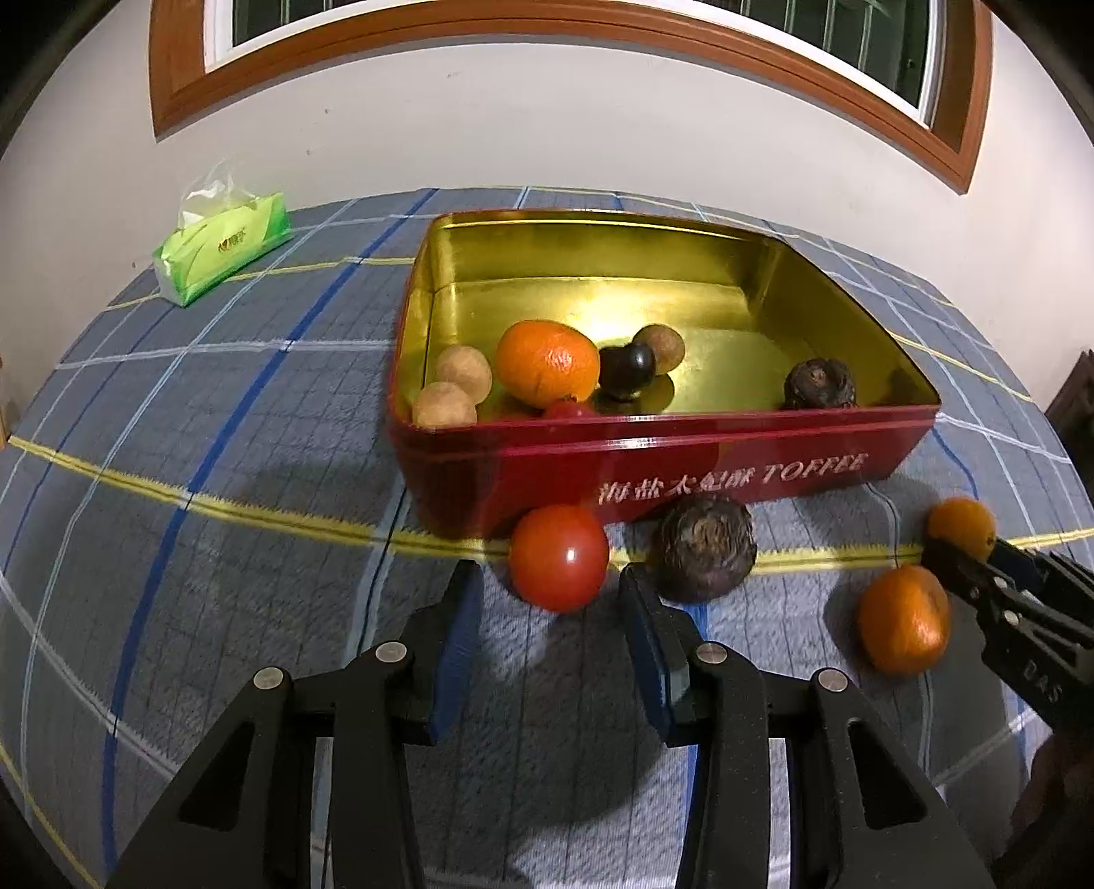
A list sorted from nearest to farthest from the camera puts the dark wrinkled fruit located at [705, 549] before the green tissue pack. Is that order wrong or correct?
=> correct
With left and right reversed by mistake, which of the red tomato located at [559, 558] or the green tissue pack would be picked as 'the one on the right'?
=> the green tissue pack
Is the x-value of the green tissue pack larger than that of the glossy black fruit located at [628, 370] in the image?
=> no
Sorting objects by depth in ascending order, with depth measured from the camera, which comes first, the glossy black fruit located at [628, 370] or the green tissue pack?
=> the glossy black fruit
